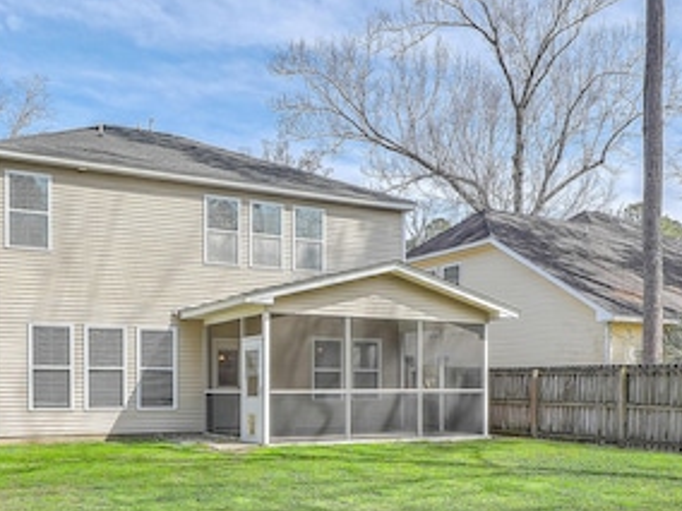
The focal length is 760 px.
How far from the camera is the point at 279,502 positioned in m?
6.89

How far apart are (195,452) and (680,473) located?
645 centimetres

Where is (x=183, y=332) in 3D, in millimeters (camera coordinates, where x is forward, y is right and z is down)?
(14261, -3039, 1470)

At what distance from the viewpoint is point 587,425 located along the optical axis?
14242 mm

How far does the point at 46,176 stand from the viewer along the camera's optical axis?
1325 cm

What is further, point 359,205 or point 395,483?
point 359,205

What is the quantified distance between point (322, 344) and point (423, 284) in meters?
2.11

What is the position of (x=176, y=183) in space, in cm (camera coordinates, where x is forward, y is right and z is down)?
(1464, -321, -138)

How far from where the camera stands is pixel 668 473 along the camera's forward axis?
9797mm

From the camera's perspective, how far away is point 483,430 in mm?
14736

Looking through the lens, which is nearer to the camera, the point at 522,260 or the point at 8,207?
the point at 8,207

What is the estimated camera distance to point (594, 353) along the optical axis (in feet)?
59.5

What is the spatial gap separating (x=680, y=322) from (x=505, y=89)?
14.5 meters

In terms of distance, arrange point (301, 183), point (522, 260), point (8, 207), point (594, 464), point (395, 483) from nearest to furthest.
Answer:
point (395, 483) < point (594, 464) < point (8, 207) < point (301, 183) < point (522, 260)

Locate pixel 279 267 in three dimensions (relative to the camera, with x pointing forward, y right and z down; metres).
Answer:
(15.68, -1.30, 0.26)

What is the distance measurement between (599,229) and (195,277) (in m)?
15.2

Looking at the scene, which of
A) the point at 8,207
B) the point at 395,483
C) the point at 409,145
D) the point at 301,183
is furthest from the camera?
the point at 409,145

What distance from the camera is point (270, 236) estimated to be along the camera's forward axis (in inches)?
616

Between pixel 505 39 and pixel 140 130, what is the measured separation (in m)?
16.4

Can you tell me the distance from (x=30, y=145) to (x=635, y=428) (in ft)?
38.5

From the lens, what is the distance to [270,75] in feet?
92.0

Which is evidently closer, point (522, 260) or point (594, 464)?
point (594, 464)

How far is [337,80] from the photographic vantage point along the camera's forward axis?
28523 millimetres
